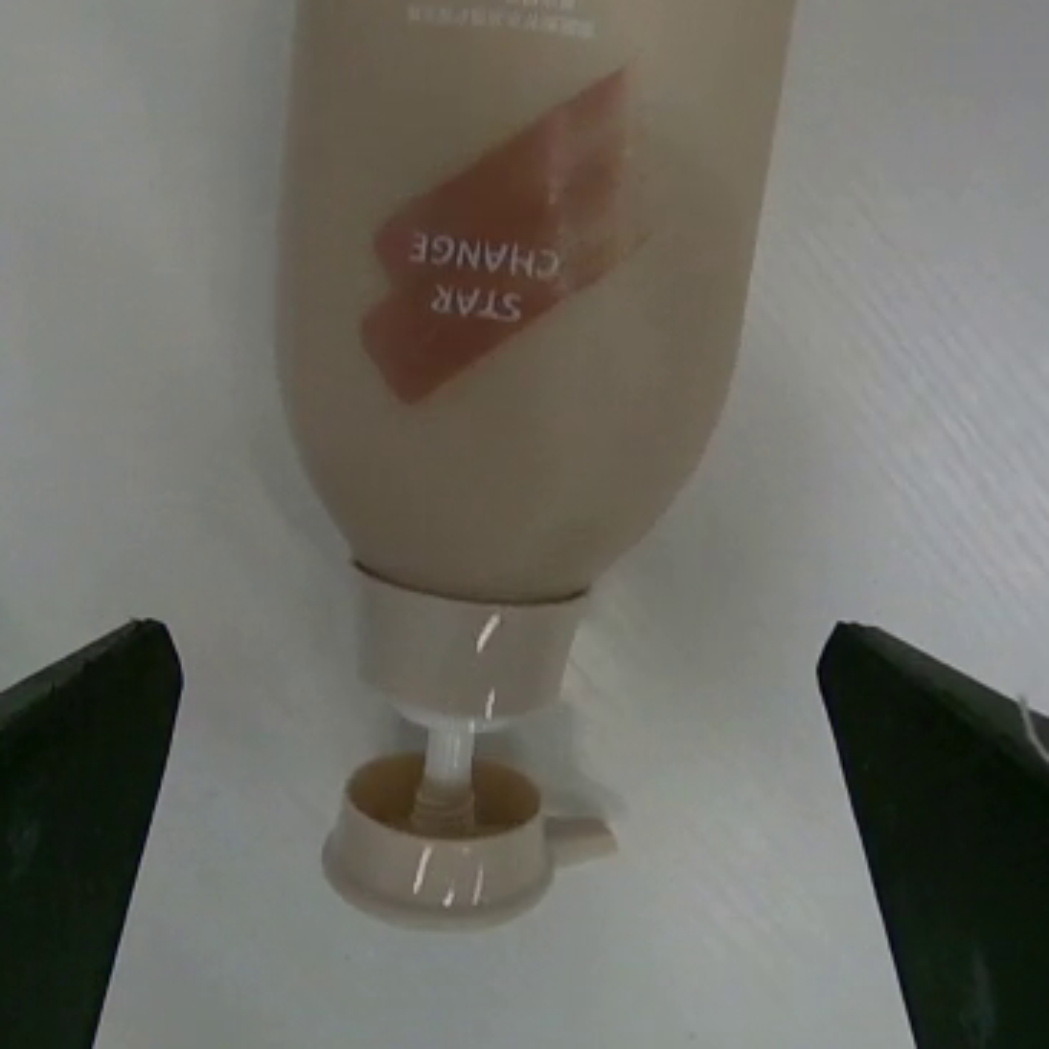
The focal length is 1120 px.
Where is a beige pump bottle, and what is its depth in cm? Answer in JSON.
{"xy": [538, 58], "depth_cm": 17.2}
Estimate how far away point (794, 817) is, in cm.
25.0
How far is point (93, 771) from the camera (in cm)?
11.9
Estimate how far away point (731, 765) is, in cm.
25.0
